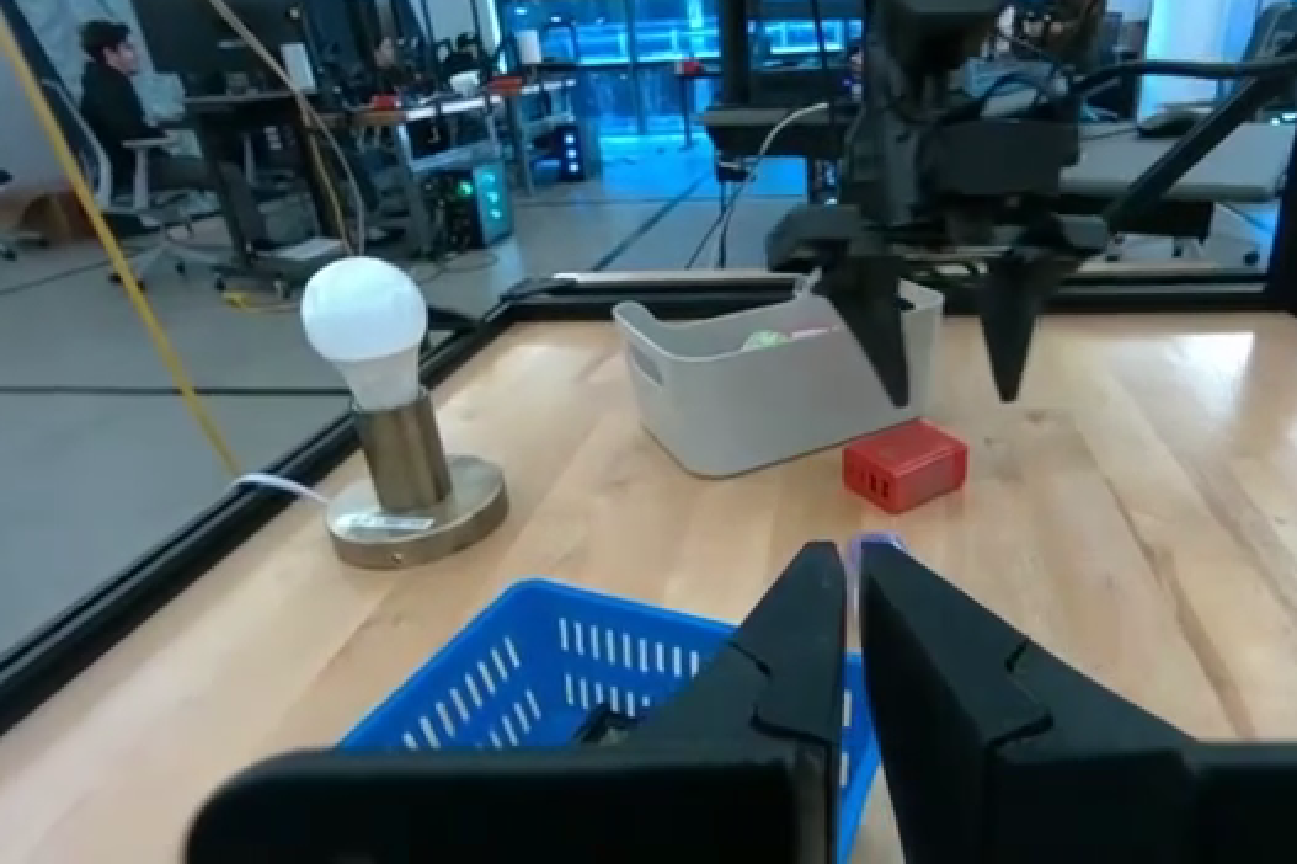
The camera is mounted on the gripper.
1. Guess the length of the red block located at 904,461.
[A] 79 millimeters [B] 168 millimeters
[A] 79 millimeters
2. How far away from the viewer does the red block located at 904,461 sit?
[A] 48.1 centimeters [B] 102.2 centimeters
[A] 48.1 centimeters
